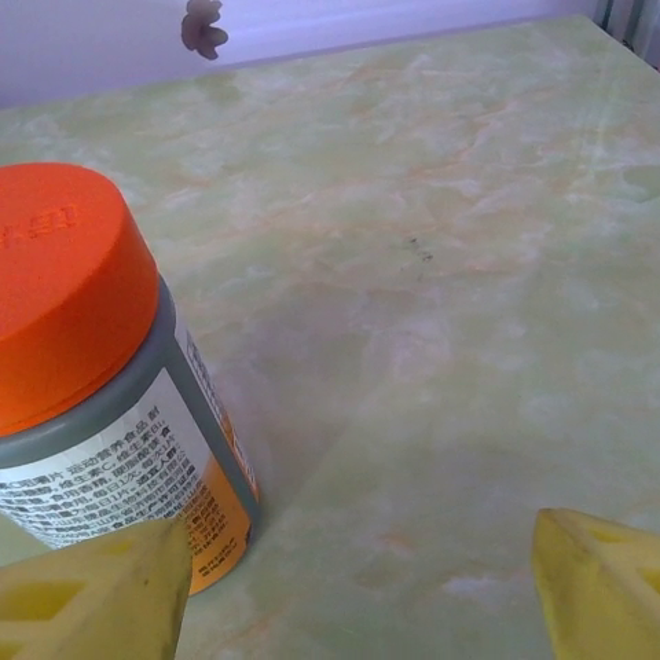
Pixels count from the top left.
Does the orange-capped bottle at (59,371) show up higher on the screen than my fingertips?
yes
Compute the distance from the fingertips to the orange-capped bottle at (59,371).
5.6 cm
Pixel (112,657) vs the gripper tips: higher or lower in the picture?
lower
